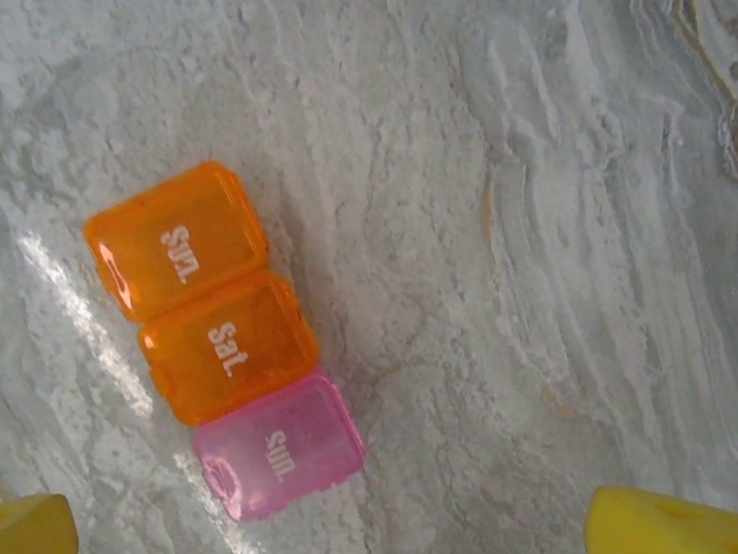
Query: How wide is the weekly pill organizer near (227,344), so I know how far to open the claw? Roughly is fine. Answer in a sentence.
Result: My estimate is 4 centimeters.
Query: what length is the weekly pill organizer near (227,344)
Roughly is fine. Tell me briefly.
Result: About 9 centimeters, I think.
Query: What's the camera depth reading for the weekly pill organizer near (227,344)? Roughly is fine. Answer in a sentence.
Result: It's 13 centimeters away.
